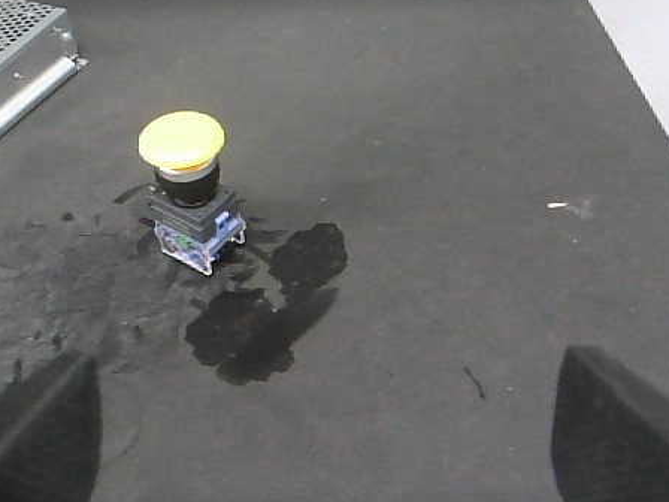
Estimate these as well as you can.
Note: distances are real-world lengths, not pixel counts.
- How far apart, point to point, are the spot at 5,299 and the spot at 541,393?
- 25.8 cm.
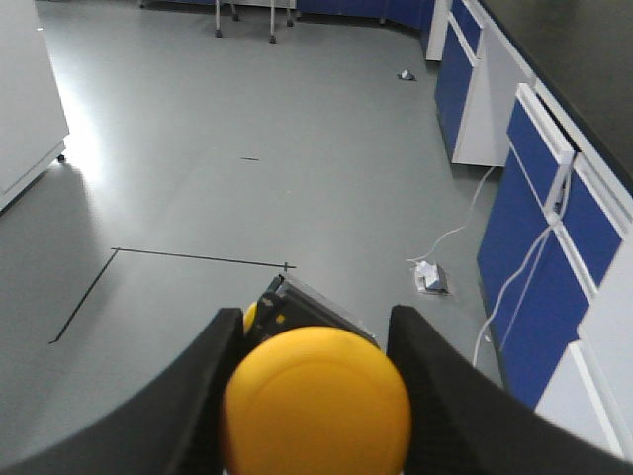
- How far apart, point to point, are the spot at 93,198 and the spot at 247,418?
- 211.6 cm.
